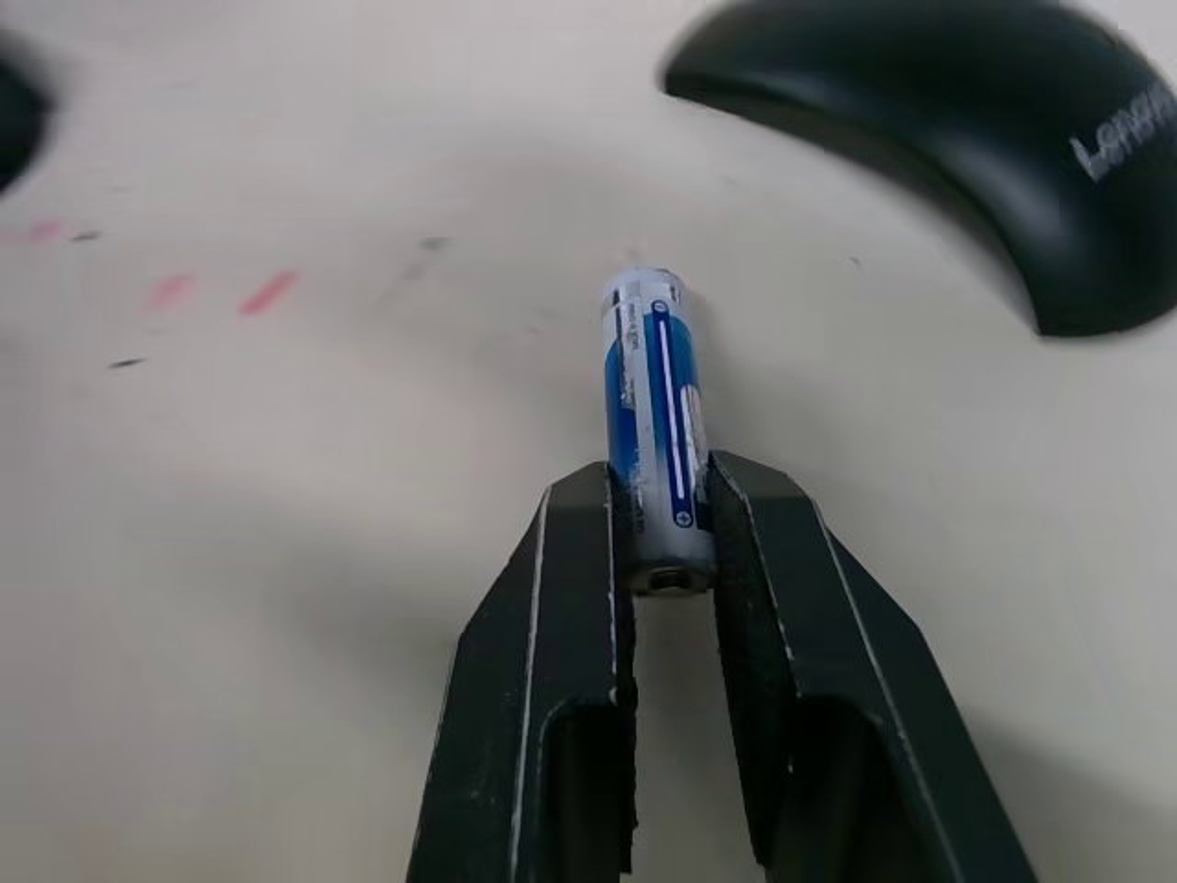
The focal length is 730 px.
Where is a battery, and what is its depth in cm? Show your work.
Position in the image: (651, 378)
Edges: (609, 434), (701, 428)
Size in the image = √((701 - 609)² + (434 - 428)²) = 92 px
Real size ≈ 1.3 cm
Depth = focal length · real size / size in the image = 730 · 1.3 / 92 = 10.3 cm
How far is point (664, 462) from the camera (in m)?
0.093
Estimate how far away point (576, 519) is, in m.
0.080
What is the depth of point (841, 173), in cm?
14.3
